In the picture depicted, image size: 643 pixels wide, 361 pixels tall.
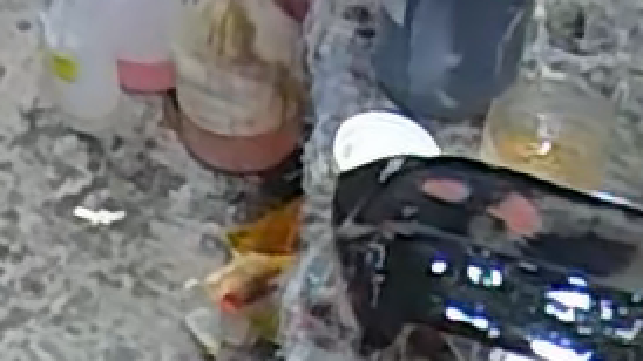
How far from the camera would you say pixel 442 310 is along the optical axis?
0.62 m

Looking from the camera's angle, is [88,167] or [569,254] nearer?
[569,254]

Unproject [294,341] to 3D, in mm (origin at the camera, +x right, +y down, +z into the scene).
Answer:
(-15, 87, 748)

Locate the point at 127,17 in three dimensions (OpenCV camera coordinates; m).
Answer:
(-0.242, -0.204, 1.729)

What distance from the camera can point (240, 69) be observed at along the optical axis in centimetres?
158.6

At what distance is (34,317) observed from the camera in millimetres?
1578

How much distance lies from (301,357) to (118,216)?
0.95 m

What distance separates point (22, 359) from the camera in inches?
60.71

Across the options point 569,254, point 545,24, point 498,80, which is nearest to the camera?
point 569,254

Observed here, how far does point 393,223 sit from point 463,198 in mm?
41

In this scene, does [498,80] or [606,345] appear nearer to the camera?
[606,345]

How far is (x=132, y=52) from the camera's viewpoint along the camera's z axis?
175.0 cm

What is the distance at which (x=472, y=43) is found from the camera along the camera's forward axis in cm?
78.6

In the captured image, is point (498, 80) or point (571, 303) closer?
point (571, 303)

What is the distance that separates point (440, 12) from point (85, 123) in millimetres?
1066

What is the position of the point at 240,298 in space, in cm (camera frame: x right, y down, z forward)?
(-8.2, 12.0, 139.5)

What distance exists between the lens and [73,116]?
70.07 inches

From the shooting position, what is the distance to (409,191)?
61.0cm

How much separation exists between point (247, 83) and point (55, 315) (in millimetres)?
346

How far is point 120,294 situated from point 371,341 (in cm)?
92.2

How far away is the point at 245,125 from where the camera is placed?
164.3 centimetres

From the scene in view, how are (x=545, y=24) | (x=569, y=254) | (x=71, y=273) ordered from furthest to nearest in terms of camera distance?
1. (x=71, y=273)
2. (x=545, y=24)
3. (x=569, y=254)

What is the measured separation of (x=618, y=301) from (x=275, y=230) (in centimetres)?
89.1
